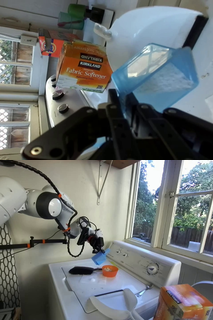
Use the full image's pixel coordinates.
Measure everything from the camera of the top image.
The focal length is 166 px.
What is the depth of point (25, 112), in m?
1.295
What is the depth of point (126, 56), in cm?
47.6
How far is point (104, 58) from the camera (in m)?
0.554
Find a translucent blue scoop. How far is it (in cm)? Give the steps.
Pixel: (166, 92)
Opposite edges: (117, 90), (194, 64)
Size in the image = √((194 - 117)² + (90 - 64)²) = 81 px
Physical size ≈ 7.3 cm
Distance from the camera = focal length · physical size / size in the image = 166 · 7.3 / 81 = 15.0 cm
